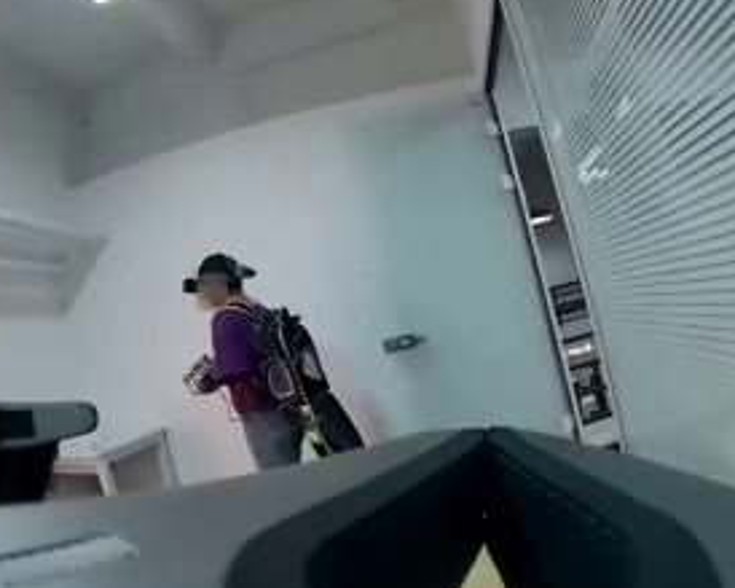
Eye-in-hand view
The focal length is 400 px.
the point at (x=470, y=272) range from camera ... 2.28m
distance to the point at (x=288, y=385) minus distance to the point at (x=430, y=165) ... -0.54m
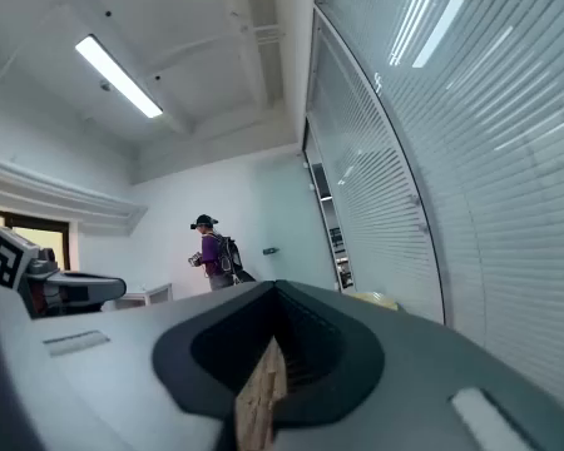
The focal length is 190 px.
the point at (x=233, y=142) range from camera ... 3.03m
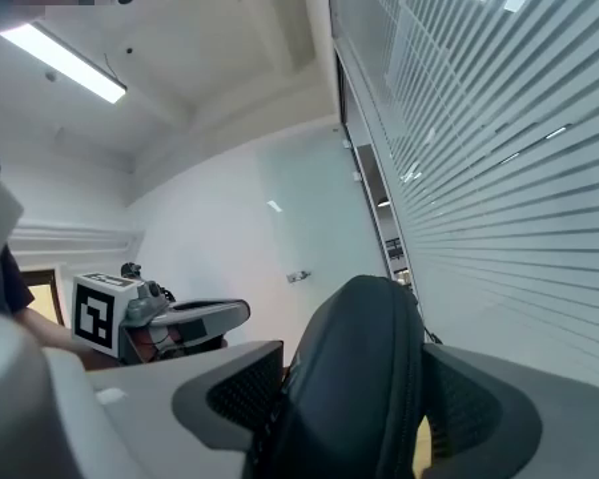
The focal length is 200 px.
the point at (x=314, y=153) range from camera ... 1.99m
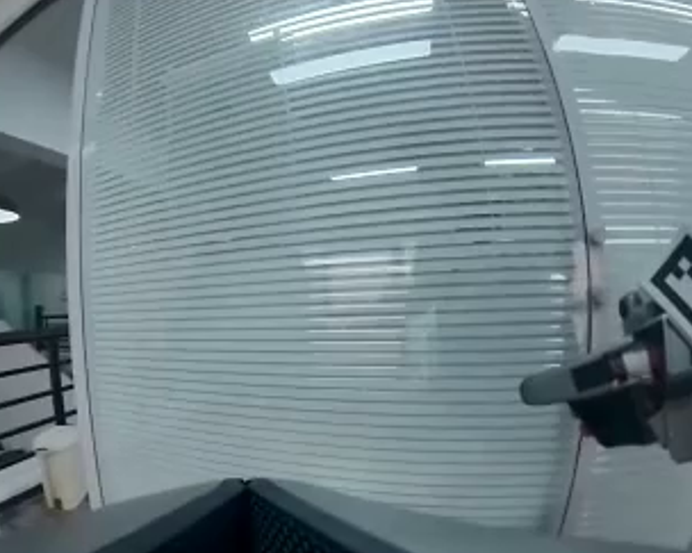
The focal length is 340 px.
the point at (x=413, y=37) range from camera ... 0.68m
